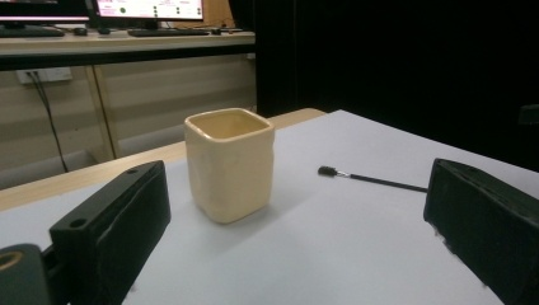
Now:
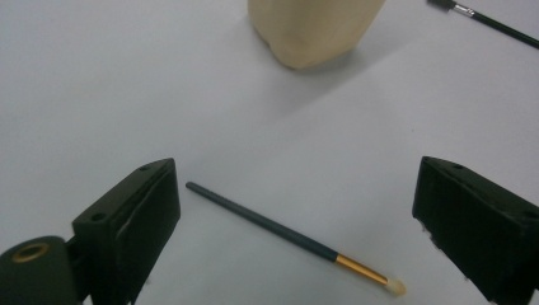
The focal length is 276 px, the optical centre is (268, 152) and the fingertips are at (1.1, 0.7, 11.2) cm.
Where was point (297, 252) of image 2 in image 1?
out of view
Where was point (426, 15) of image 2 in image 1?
[319, 181]
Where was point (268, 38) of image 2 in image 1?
[203, 206]
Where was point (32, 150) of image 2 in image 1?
out of view
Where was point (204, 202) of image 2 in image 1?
out of view
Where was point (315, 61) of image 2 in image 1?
[238, 215]
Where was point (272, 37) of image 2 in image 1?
[205, 204]
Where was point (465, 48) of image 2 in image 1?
[351, 195]
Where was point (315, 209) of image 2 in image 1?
out of view
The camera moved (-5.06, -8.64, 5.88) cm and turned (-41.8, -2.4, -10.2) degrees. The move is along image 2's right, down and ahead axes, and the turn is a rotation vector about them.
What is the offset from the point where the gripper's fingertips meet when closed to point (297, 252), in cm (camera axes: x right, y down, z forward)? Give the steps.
In image 1: out of view, so can't triangulate
Estimated depth ≈ 18.1 cm
Right of the camera = (x − centre x) × depth / focal length = (297 − 268) × 18.1 / 276 = 1.9 cm
Down from the camera = (y − centre y) × depth / focal length = (252 − 152) × 18.1 / 276 = 6.6 cm
From the fingertips = (right, down, depth) − fingertips = (1.9, 6.6, 18.1) − (1.1, 0.7, 11.2) = (0.8, 5.9, 6.9) cm
Would closing now pinch that exact spot? no
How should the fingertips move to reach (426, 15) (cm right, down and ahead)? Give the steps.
In image 1: (319, 181)
Lens distortion: small
Without the rotation = (319, 181) rotated by (41.8, 2.4, 10.2) degrees = (358, -33)
Parallax in x = 358 − 426 = -68 px
Pixels from centre = 358 − 268 = 90 px
Depth = (focal length × move right − pixels from centre × move ahead) / parallax = (276 × (-5.06) − 90 × 5.88) / (-68) = (-1396.56 − 529.2) / (-68) = -1925.76 / (-68) = 28.3 cm
Right of the camera ≈ 16.3 cm
Down from the camera ≈ -14.2 cm
From the fingertips = (right, down, depth) − fingertips = (16.3, -14.2, 28.3) − (1.1, 0.7, 11.2) = (15.2, -14.9, 17.1) cm
Would closing now pinch that exact spot? no
